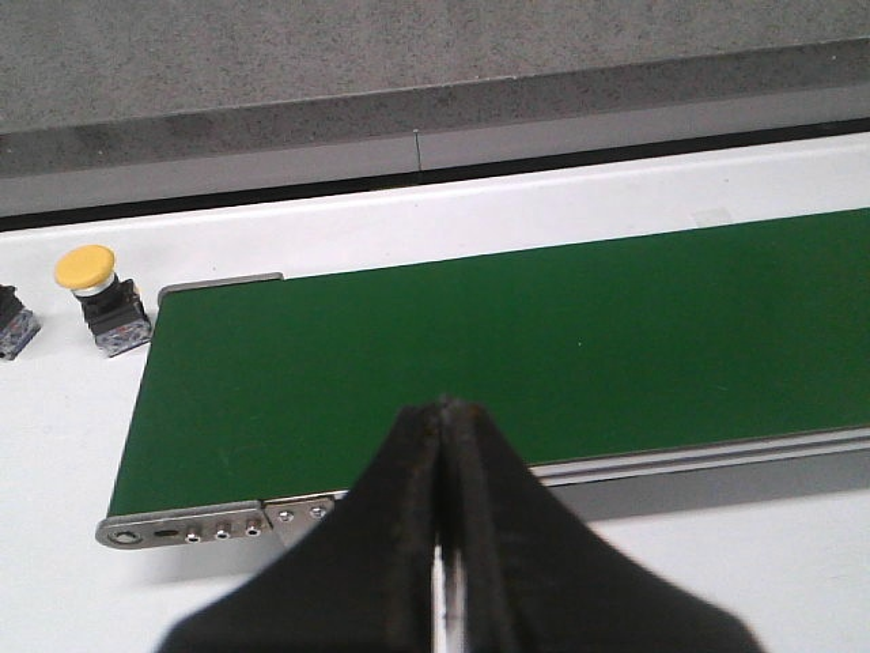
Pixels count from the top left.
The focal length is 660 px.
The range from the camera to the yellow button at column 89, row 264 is 43.6 cm.
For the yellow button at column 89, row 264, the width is 3.7 cm.
